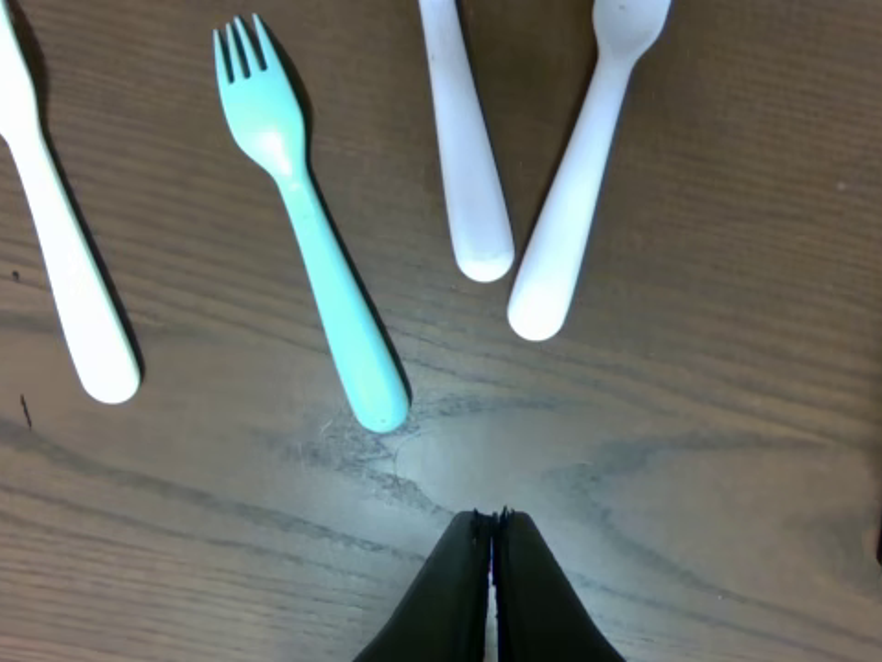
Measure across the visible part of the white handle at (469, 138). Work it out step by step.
Real span ≈ 1.7 cm
Opposite edges: (439, 144), (486, 135)
Span in pixels = √((486 - 439)² + (144 - 135)²) = 48 px
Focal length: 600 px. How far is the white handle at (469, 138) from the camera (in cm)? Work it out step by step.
Depth = focal length · real span / span in pixels = 600 · 1.7 / 48 = 21.2 cm
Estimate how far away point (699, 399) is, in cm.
23.7
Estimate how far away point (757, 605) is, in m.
0.253
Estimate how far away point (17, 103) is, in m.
0.211
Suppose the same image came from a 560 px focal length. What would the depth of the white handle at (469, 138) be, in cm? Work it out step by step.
Depth = focal length · real span / span in pixels = 560 · 1.7 / 48 = 19.8 cm
